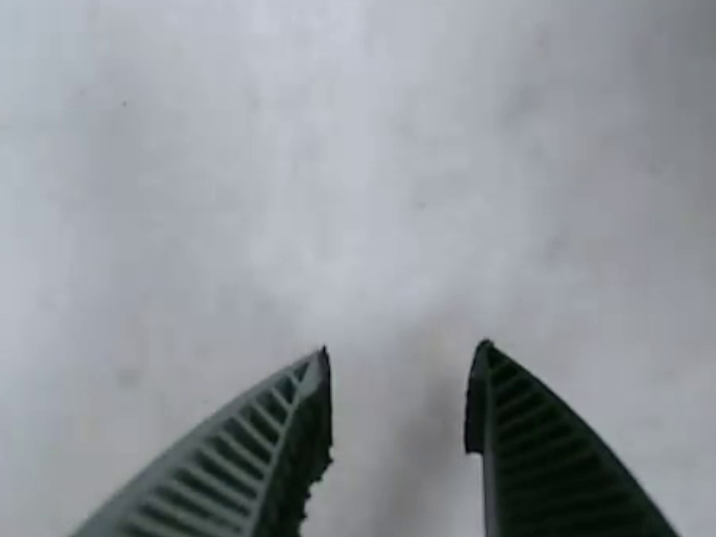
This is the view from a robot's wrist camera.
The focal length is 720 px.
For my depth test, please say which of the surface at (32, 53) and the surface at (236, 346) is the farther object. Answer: The surface at (32, 53)
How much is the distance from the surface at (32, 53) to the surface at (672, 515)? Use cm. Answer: 17.5 centimetres
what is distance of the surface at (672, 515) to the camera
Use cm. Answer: 12.6 centimetres
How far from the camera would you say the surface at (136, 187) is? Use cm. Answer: 16.7 centimetres
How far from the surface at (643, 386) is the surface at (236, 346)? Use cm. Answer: 8.1 centimetres
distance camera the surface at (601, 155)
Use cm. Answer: 13.8 centimetres
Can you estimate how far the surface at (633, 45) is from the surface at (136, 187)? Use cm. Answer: 11.2 centimetres
